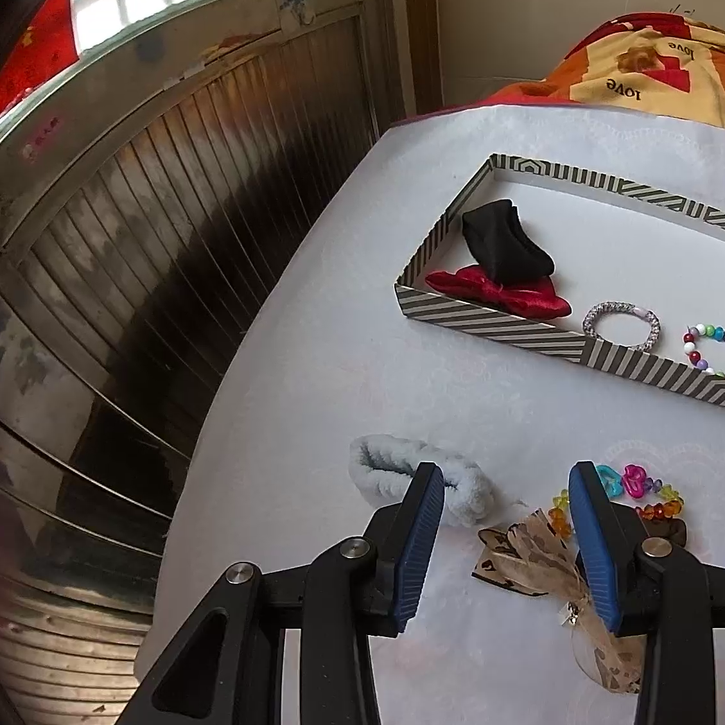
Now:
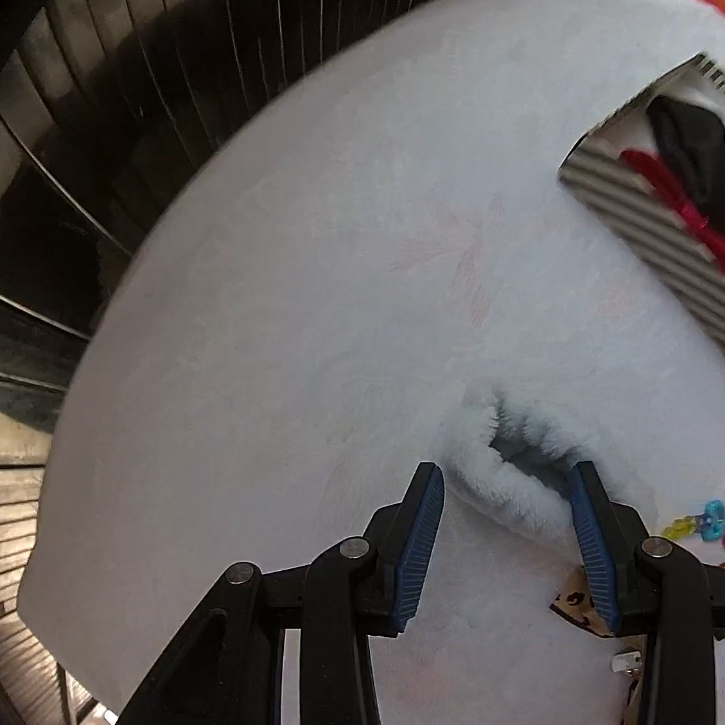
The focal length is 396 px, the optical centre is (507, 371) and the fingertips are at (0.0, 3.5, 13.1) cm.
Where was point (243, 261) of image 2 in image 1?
[252, 429]
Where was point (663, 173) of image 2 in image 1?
[457, 277]
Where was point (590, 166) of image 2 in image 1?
[414, 300]
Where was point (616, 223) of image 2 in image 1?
[446, 323]
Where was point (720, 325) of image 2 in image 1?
[551, 347]
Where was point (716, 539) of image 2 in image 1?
[619, 495]
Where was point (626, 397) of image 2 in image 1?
[488, 421]
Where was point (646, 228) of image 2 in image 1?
[460, 316]
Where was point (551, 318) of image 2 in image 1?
[423, 394]
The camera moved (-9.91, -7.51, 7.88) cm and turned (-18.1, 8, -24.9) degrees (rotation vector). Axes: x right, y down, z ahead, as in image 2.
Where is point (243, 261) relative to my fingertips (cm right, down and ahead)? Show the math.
Same point in image 1: (252, 429)
Lens distortion: large, but it mostly cancels out here
Without the rotation = (252, 429) rotated by (18.1, -8, 24.9) degrees = (178, 160)
Shift in y = 160 - 261 = -101 px
Pixels from centre = 160 - 371 = -211 px
Depth = (focal length * move down - pixels from centre * move ahead) / shift = (396 * (-7.51) - (-211) * 7.88) / (-101) = (-2973.96 - (-1662.68)) / (-101) = -1311.28 / (-101) = 13.0 cm
Right of the camera ≈ -10.8 cm
Down from the camera ≈ -4.4 cm
Offset = (right, down, depth) - fingertips = (-10.8, -4.4, 13.0) - (0.0, 3.5, 13.1) = (-10.8, -7.9, -0.1) cm
Is that point where the fingertips would close? no
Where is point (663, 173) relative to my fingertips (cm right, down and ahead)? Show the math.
Same point in image 1: (457, 277)
Lens distortion: too large to triangulate
Depth ≈ 16.4 cm
Right of the camera ≈ 7.5 cm
Down from the camera ≈ -9.6 cm
Offset = (right, down, depth) - fingertips = (7.5, -9.6, 16.4) - (0.0, 3.5, 13.1) = (7.5, -13.1, 3.3) cm
Is that point where the fingertips would close? no
